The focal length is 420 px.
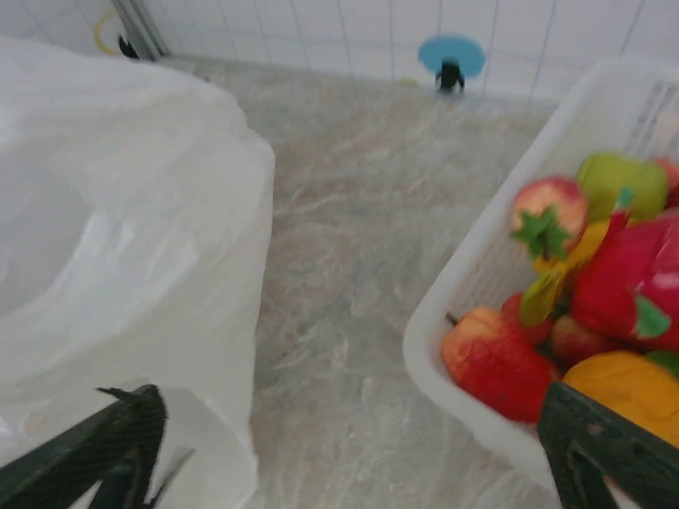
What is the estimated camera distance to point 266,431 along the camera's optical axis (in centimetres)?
33.4

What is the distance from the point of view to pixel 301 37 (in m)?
0.625

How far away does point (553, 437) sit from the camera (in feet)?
0.293

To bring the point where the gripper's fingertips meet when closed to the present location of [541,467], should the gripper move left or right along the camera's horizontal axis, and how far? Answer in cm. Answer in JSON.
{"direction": "right", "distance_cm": 9.1}

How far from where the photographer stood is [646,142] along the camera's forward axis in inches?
15.14

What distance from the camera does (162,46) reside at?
780 millimetres

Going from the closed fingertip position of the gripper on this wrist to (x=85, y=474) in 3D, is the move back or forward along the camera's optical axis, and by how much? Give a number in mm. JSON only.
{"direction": "back", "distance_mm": 26}

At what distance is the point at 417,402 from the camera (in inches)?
12.80

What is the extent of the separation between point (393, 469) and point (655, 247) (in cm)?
22.2

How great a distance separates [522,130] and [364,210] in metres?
0.209

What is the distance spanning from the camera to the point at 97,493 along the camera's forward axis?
81mm

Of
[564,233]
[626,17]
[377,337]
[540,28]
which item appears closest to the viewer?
[564,233]

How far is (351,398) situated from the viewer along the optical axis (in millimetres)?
337

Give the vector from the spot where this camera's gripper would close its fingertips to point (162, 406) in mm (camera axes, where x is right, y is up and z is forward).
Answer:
(-45, -1, 2)

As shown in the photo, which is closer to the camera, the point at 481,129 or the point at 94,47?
the point at 481,129

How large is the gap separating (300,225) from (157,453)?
0.369 m

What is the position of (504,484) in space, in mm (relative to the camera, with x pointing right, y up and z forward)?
(111, -158, 283)

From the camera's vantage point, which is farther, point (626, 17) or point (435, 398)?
point (626, 17)

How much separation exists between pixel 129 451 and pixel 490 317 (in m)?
0.206

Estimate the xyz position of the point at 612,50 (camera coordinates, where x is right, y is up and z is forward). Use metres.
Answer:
(0.291, 0.221, 0.444)

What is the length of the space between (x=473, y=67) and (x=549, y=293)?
38.3cm

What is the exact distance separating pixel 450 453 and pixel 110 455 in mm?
277

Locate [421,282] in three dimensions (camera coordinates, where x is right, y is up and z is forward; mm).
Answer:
(72, -26, 386)

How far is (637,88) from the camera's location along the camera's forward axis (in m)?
0.367

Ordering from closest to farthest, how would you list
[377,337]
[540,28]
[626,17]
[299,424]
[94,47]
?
[299,424] → [377,337] → [626,17] → [540,28] → [94,47]

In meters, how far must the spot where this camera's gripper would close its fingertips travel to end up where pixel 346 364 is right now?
0.265

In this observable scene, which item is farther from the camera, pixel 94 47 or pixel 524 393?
pixel 94 47
